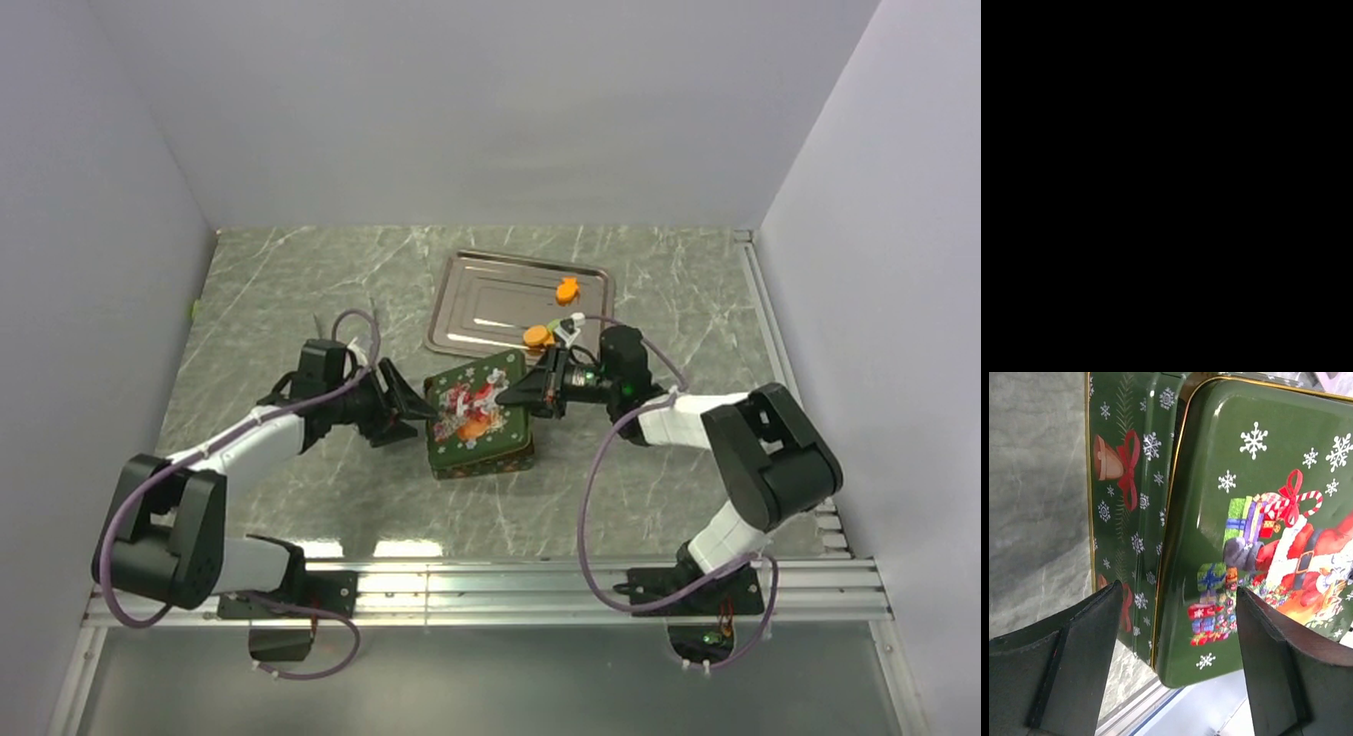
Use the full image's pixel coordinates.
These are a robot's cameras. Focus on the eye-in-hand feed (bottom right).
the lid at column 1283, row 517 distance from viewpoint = 142 mm
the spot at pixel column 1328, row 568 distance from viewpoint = 179 mm
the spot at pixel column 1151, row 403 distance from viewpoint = 116 mm
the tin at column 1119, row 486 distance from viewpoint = 141 mm
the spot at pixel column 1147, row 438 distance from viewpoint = 120 mm
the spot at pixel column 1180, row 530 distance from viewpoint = 124 mm
